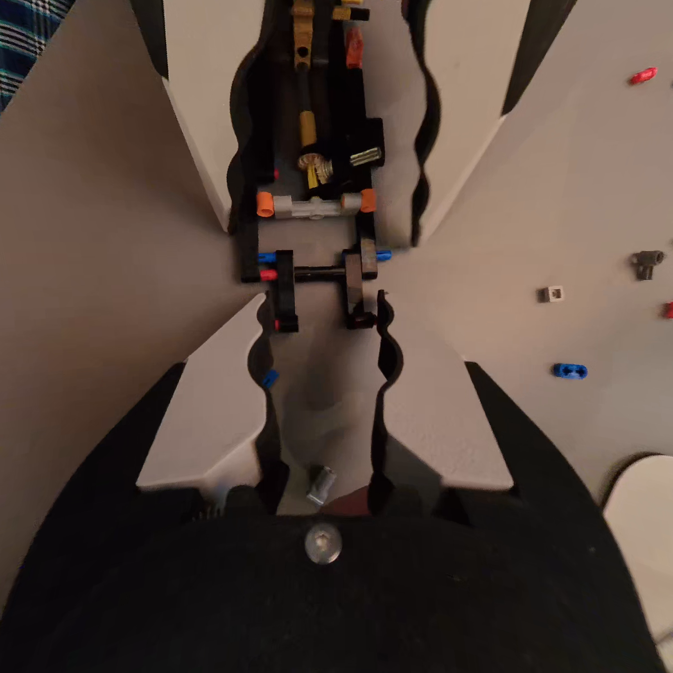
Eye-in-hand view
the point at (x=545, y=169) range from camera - 0.170m
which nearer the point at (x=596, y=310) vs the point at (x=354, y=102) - The point at (x=354, y=102)
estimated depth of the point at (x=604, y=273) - 0.174m
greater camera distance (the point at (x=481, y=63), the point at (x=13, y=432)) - The point at (x=13, y=432)
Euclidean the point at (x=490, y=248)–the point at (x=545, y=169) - 0.054m
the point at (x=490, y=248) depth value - 0.166m
